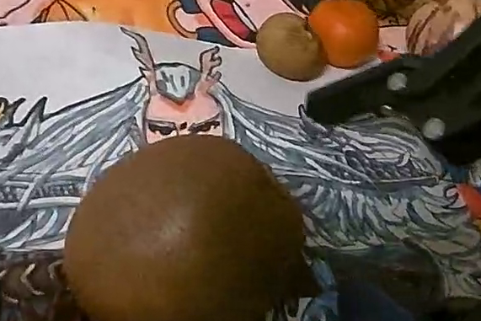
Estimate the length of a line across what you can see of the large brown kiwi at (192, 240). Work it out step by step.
Physical span ≈ 6.1 cm
Opposite edges: (78, 303), (286, 190)
Span in the image = √((286 - 78)² + (303 - 190)²) = 237 px
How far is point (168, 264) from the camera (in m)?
0.141
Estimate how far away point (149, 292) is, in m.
0.140
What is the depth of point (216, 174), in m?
0.154
